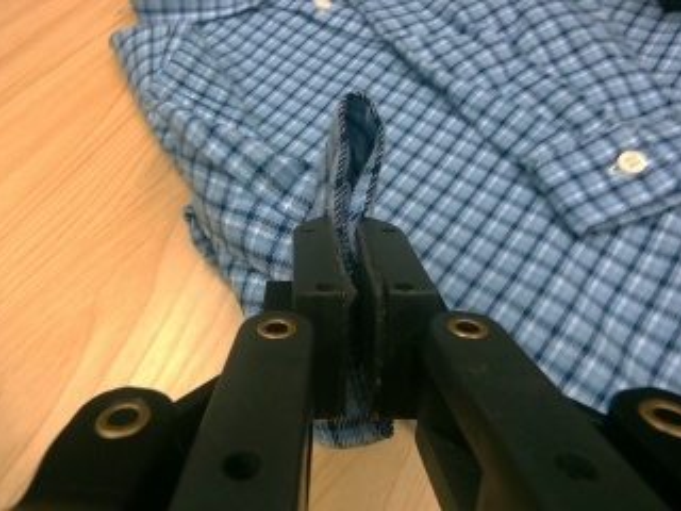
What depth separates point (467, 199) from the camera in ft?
0.671

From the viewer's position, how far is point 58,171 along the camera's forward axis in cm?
23.2

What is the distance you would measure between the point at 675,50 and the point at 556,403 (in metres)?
0.262

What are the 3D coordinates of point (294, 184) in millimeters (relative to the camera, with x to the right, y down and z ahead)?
(-21, -32, 209)

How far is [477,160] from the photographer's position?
8.44 inches

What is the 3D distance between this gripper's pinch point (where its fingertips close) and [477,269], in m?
0.090

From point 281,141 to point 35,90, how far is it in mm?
169

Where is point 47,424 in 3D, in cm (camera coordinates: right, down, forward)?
(-11.1, 6.4, 16.7)

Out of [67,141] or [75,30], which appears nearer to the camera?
[67,141]

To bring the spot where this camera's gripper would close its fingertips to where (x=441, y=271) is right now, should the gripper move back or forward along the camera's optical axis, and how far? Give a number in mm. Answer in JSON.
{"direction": "forward", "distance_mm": 74}

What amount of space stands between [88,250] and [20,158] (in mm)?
83

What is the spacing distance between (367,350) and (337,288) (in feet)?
0.054

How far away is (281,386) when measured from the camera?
2.53 inches

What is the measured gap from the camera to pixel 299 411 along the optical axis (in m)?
0.060

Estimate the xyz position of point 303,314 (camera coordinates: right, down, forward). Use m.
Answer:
(-0.007, 0.011, 0.084)

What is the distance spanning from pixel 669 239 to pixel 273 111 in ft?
0.597

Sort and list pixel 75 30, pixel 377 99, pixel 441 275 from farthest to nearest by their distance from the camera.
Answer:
1. pixel 75 30
2. pixel 377 99
3. pixel 441 275

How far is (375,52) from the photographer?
254mm

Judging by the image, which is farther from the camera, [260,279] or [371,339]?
[260,279]

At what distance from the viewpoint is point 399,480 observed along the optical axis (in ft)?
0.503

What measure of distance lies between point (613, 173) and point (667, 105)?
0.156 feet

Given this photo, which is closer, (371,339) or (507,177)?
(371,339)

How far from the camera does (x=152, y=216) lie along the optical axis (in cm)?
21.4

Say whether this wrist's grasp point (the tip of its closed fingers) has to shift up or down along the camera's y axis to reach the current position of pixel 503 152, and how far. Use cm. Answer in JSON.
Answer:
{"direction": "up", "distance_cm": 5.5}

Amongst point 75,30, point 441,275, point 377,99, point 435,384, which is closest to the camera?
point 435,384

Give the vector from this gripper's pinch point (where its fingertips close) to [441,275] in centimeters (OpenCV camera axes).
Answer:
(3.8, 0.0, 7.3)

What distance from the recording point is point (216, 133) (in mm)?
220
